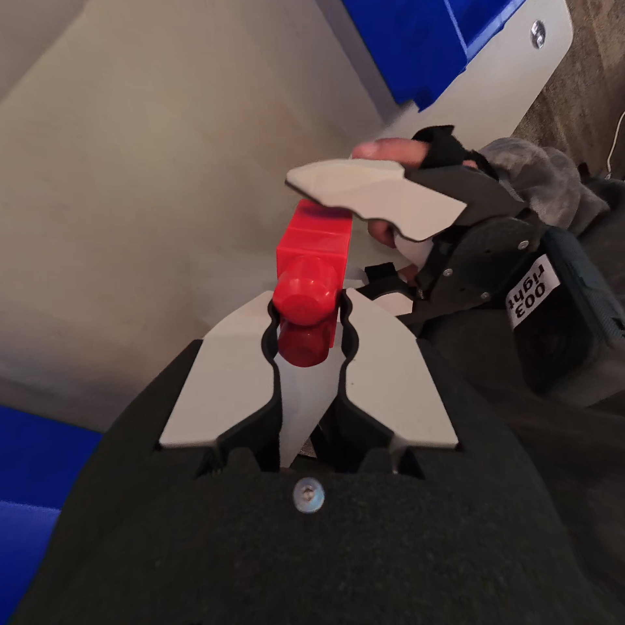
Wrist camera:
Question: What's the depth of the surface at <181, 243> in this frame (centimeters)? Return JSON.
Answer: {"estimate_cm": 26.1}

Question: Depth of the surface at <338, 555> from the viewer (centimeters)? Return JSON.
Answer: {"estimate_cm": 4.2}

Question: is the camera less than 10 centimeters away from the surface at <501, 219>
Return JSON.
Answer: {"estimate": false}

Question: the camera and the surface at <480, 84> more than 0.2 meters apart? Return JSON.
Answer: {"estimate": true}

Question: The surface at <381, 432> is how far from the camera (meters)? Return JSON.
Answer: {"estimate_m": 0.064}

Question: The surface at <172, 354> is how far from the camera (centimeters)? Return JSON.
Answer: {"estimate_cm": 27.7}

